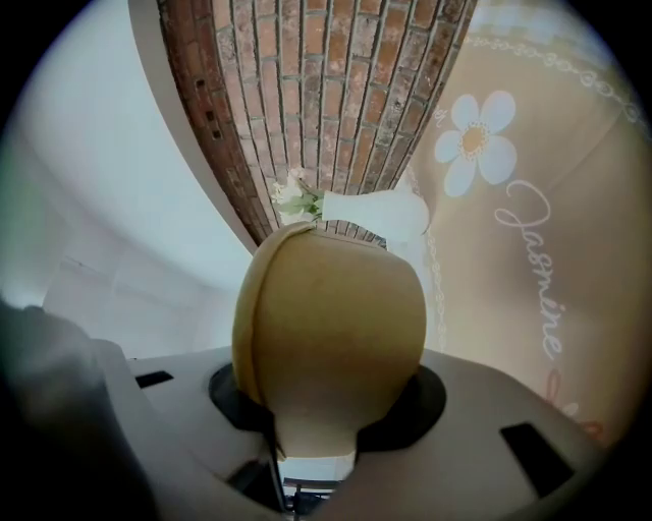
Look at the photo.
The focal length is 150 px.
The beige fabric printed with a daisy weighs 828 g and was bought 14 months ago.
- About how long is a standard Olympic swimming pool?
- An Olympic swimming pool is 50 metres long.
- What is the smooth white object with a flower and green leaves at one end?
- It looks like a white vase holding a flower.
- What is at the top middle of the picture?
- A brick wall
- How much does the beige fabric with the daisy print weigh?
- 828 g
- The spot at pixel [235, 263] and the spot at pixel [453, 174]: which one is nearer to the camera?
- the spot at pixel [453, 174]
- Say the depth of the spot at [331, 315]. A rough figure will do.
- about 58 millimeters
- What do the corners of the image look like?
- The corners are dark, with a rounded black edge around the view.
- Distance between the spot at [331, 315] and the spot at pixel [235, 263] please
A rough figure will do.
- about 1382 millimeters
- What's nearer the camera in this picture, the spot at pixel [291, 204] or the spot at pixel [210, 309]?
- the spot at pixel [291, 204]
